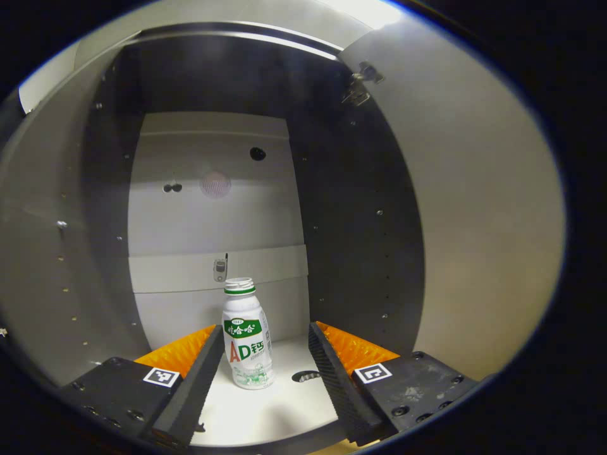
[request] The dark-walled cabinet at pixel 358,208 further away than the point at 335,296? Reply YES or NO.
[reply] NO
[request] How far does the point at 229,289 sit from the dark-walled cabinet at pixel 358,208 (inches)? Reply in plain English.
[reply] distance from the dark-walled cabinet at pixel 358,208 to the point at 229,289 is roughly 8.7 in
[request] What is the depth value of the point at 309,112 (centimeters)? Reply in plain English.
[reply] The point at 309,112 appears at a camera distance of 37.1 cm.
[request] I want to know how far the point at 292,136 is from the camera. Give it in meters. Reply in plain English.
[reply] In camera coordinates, the point at 292,136 has a depth of 0.459 m.
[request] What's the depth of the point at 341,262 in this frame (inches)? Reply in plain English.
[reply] In this image, the depth of the point at 341,262 is roughly 13.5 in.
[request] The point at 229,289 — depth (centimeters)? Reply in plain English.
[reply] The camera is separated from the point at 229,289 by 22.7 cm.
